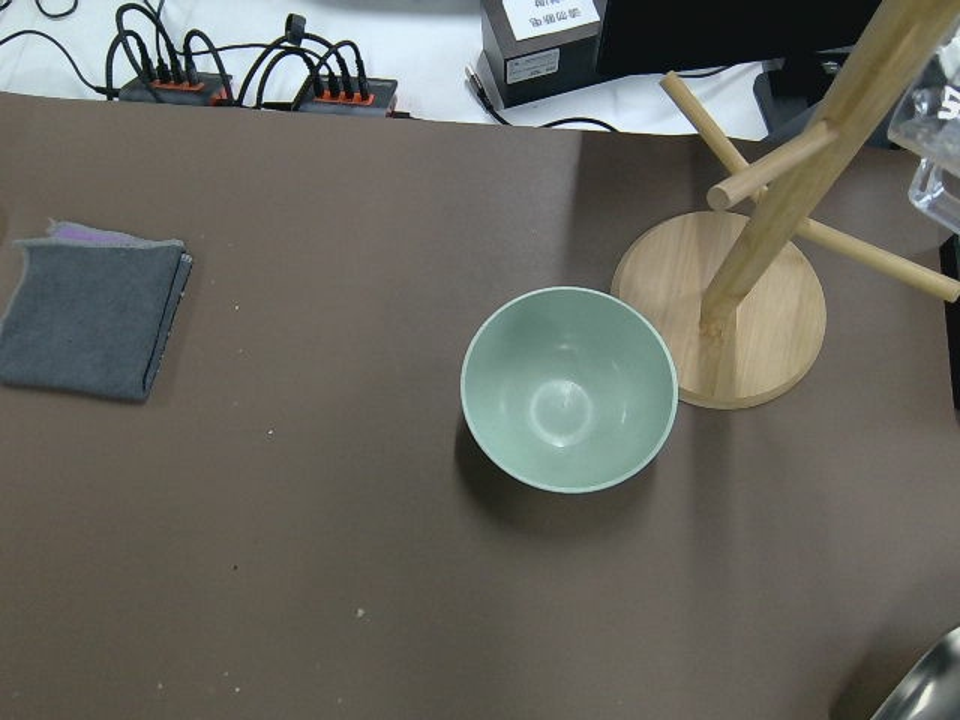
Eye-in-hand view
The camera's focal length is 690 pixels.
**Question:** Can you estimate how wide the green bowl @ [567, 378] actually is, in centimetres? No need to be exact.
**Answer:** 13cm

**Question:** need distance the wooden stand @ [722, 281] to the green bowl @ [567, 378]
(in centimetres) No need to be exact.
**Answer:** 12cm

